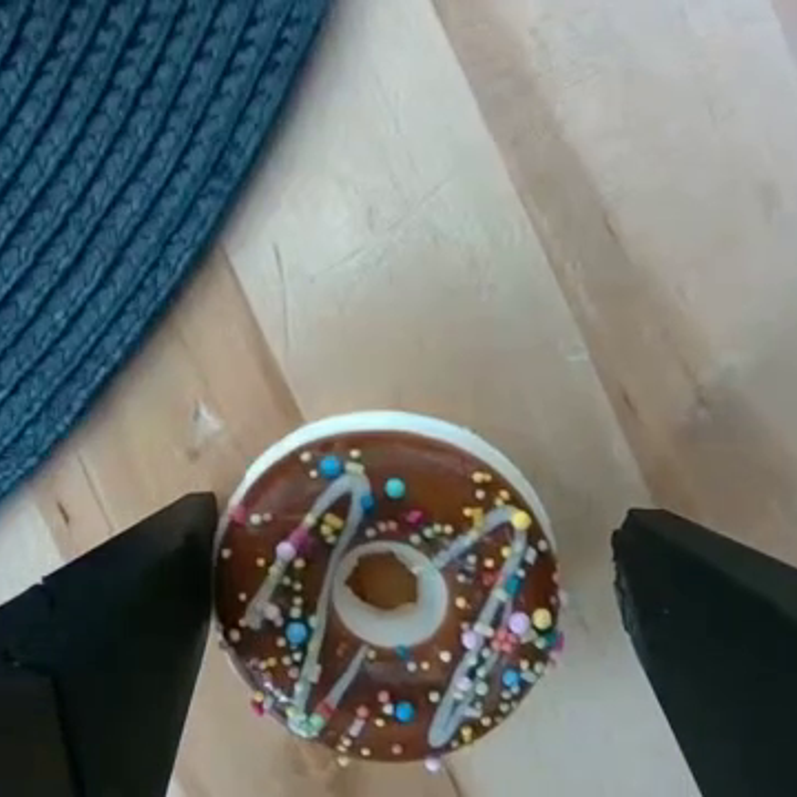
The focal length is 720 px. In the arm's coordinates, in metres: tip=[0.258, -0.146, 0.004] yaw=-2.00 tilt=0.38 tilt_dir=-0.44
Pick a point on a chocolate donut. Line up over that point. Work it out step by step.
Chocolate donut: at (390, 585)
Spot straight below the gripper: (424, 530)
Error right in the image ≈ -0.005 m
Error up in the image ≈ -0.007 m
Image right, in the arm's axes = (cos(yaw), sin(yaw)) = (cos(-2.00), sin(-2.00)) = (-0.416, -0.909)
Image up, in the arm's axes = (-sin(yaw), cos(yaw)) = (0.909, -0.416)
Move = error right * image right + error up * image up = -0.005 * (-0.416, -0.909) + (-0.007) * (0.909, -0.416) = (-0.004, 0.007) m
New position = tip + move = (0.258, -0.146) + (-0.004, 0.007) = (0.254, -0.139) m
Length of the move = sqrt((-0.004)^2 + 0.007^2) = 0.008 m
Lined up already (within 0.02 m)? 0.008 < 0.02, so yes
